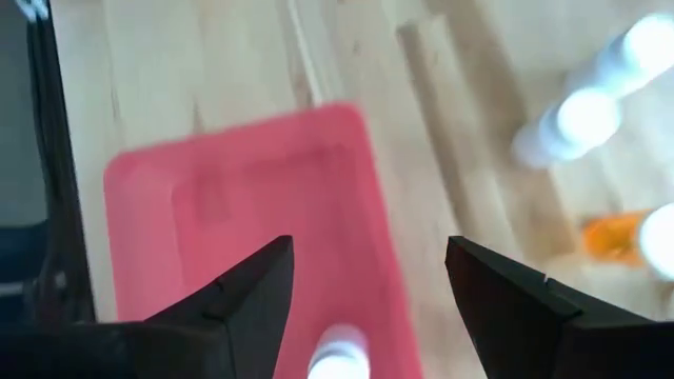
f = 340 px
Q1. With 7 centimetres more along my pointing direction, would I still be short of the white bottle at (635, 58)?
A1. yep

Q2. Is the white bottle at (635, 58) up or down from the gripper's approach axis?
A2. up

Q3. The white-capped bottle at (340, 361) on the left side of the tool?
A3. yep

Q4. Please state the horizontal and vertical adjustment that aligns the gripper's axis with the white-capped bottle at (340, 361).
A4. left: 0.5 inches, then down: 4.4 inches

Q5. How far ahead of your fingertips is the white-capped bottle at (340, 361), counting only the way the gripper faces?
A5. 2.3 inches

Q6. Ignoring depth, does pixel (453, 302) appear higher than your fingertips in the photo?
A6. nope

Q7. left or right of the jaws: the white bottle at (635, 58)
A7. right

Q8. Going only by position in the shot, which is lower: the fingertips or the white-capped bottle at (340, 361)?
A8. the white-capped bottle at (340, 361)

